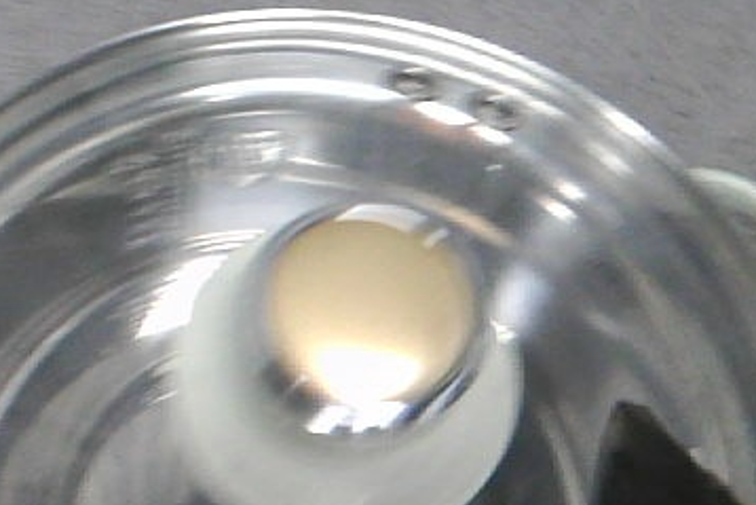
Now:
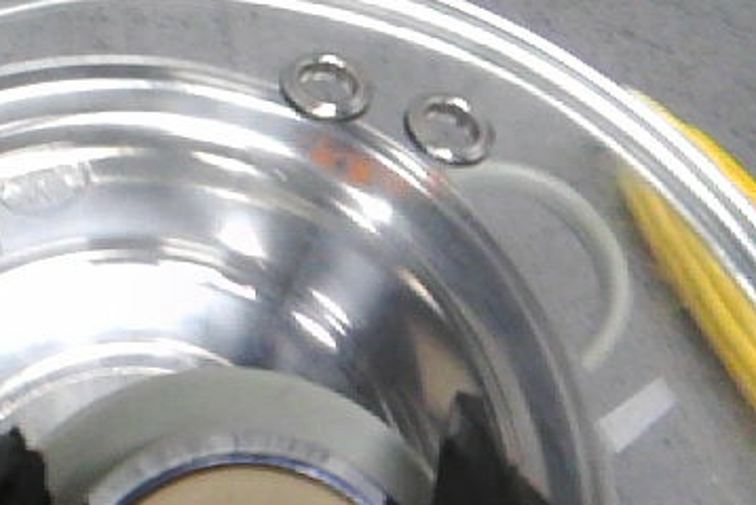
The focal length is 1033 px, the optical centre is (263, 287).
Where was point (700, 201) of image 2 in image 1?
out of view
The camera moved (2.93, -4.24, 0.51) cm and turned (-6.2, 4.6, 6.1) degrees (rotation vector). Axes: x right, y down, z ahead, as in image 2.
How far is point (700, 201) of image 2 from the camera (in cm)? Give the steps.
In image 1: out of view, so can't triangulate
Depth ≈ 18.6 cm
